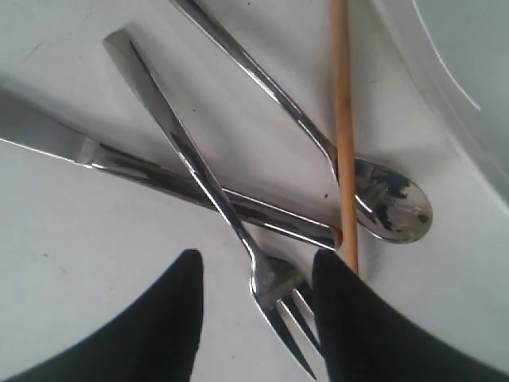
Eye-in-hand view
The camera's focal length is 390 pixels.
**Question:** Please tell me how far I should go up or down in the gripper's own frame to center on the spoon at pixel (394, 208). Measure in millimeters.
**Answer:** 5 millimeters up

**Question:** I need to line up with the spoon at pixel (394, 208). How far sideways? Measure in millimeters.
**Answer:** 53 millimeters right

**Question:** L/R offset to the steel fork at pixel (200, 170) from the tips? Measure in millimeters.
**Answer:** 23 millimeters left

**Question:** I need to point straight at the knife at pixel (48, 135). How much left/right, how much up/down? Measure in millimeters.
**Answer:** 78 millimeters left, 33 millimeters up

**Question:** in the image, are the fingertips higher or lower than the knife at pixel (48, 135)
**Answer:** lower

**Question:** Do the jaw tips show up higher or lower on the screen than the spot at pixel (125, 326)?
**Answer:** higher

